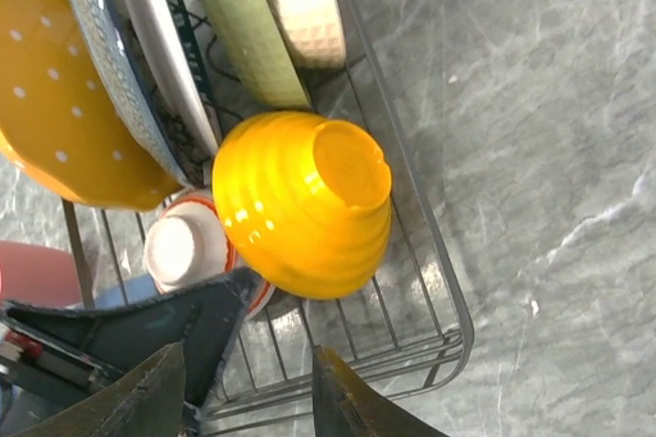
Query: Estimate the distance between the fingertips and the patterned bowl at (303, 212). (in centimetres)
Result: 13.9
